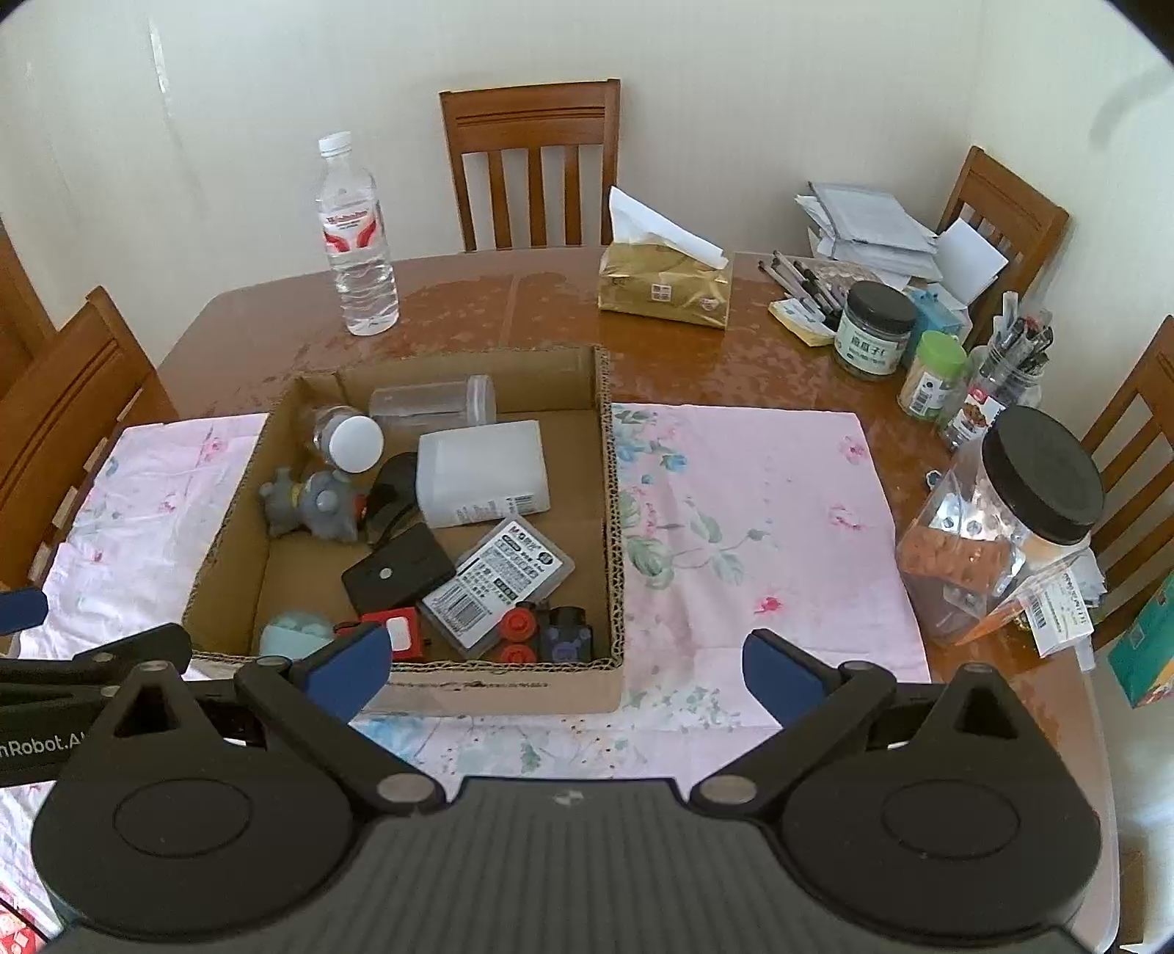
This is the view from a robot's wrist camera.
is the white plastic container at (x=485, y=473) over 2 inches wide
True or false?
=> true
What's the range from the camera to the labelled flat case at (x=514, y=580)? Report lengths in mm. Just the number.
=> 325
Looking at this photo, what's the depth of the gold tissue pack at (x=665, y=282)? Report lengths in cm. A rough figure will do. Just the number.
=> 50
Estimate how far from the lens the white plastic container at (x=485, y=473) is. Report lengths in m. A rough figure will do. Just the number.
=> 0.34
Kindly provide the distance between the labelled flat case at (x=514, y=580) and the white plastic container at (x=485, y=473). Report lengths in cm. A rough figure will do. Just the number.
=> 7
